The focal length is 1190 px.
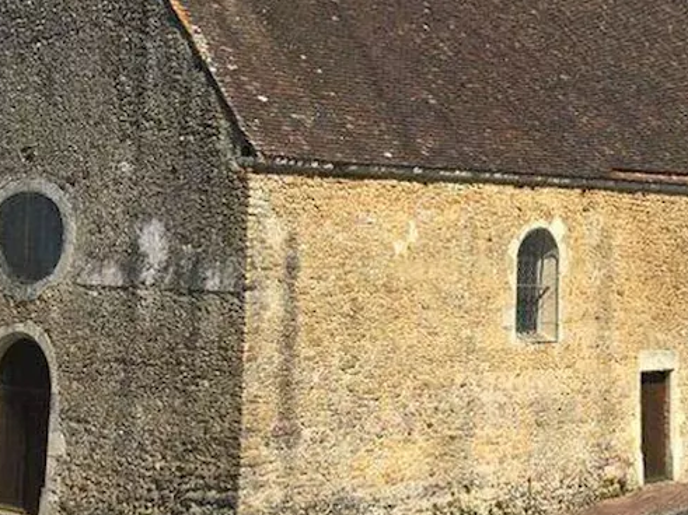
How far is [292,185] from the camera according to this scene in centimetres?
1544

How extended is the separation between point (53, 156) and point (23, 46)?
1841 millimetres

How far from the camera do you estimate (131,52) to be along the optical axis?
1674 cm

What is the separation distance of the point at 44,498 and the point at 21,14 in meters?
7.00

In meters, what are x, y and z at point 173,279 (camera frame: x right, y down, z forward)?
(-2.16, 0.29, 15.98)

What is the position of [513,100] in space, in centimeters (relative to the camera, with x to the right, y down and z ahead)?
(268, -251, 1885)

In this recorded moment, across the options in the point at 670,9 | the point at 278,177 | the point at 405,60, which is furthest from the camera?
the point at 670,9

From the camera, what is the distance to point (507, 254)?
17559 mm

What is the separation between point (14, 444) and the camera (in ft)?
61.0

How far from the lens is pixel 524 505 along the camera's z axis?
1772 centimetres

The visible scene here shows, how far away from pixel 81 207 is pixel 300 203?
353 centimetres

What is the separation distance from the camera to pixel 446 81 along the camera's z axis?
60.0ft

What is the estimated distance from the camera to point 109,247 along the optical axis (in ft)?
55.5

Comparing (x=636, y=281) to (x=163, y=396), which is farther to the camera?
(x=636, y=281)

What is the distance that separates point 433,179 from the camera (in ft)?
54.5

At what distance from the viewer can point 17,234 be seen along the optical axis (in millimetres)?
18372

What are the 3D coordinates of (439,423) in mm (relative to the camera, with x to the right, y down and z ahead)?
(1340, 2340, 16784)

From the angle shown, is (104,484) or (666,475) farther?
(666,475)

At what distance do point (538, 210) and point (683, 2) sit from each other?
31.1 feet

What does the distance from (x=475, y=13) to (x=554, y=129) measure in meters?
2.80

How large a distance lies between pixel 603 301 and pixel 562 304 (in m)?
0.94

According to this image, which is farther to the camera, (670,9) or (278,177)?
(670,9)

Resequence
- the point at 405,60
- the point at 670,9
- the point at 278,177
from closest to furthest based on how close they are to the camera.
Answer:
the point at 278,177 < the point at 405,60 < the point at 670,9
